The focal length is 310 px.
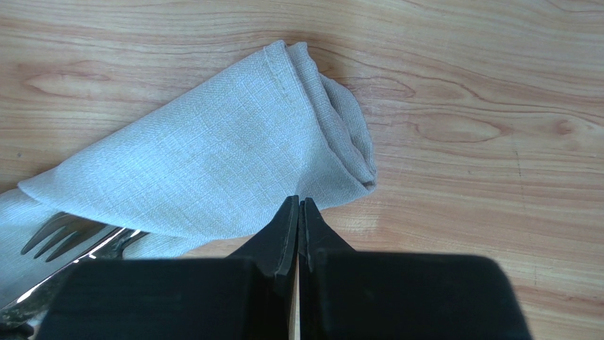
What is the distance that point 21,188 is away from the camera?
7.11 inches

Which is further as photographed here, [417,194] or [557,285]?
[557,285]

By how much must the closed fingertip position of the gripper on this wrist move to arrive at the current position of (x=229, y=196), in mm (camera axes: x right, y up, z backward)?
(-39, 1, -28)

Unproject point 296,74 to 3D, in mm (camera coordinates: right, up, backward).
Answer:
(-1, 44, -143)

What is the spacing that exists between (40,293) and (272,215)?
16.5 centimetres

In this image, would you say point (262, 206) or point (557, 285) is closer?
point (262, 206)

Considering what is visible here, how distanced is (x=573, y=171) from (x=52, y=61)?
0.943 feet

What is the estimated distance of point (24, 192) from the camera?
183mm

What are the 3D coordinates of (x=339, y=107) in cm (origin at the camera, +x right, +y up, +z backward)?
(2.1, 3.1, -15.5)

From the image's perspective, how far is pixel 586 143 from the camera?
0.159 metres

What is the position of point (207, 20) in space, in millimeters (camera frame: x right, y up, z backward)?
(-44, 72, -146)

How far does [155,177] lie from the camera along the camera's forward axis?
0.572 feet

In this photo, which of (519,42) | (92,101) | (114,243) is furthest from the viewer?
(114,243)

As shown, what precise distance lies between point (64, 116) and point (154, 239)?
0.087 metres

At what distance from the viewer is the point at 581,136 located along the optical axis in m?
0.158

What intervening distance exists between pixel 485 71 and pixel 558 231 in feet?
0.374

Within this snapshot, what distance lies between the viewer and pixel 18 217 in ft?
0.616

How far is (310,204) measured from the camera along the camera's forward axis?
132 millimetres

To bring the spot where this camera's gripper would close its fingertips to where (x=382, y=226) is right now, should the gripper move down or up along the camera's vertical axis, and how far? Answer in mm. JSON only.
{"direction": "down", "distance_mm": 19}

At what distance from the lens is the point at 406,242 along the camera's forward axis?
0.635ft

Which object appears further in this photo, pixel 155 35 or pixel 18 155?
pixel 18 155

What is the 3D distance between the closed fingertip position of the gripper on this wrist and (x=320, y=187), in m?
0.023

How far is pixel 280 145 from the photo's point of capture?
0.163 meters

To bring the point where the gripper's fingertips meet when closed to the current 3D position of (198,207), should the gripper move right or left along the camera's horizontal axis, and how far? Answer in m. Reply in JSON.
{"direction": "left", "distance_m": 0.059}

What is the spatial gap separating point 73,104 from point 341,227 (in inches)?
6.72

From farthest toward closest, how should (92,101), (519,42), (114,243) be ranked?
(114,243)
(92,101)
(519,42)

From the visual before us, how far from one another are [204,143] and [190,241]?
66mm
